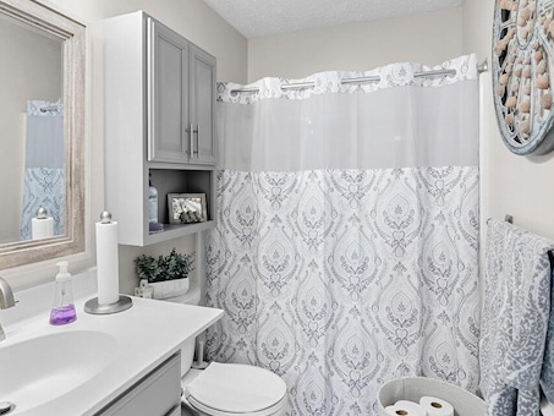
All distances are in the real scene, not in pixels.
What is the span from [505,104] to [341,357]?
1.47m

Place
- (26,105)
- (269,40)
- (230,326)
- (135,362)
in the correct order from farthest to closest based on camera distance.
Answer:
(269,40), (230,326), (26,105), (135,362)

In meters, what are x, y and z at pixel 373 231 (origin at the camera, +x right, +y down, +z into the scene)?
(0.51, 0.12, 2.00)

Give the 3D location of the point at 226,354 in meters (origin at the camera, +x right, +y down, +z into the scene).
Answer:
(-0.31, 0.90, 2.32)

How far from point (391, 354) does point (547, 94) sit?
58.7 inches

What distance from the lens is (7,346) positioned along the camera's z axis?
1.05 meters

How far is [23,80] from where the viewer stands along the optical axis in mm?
1231

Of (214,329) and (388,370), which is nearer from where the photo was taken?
(388,370)

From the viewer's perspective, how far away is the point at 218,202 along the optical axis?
229cm

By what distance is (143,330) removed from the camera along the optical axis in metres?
1.22

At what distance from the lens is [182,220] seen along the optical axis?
1991 millimetres

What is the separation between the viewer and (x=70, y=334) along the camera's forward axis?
1185 millimetres

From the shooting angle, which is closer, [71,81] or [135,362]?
[135,362]

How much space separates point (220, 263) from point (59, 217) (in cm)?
110

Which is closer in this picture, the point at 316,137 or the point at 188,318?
the point at 188,318

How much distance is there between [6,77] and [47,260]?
651mm

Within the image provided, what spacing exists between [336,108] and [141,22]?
3.57ft

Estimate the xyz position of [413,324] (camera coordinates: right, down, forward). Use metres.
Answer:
(0.69, 0.59, 1.96)

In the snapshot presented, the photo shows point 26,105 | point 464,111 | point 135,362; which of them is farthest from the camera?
point 464,111

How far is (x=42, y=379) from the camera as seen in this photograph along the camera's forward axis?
1.12 meters

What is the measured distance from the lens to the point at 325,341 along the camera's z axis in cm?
207

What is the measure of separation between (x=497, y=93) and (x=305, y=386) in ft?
5.56

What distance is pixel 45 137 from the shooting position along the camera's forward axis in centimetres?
132
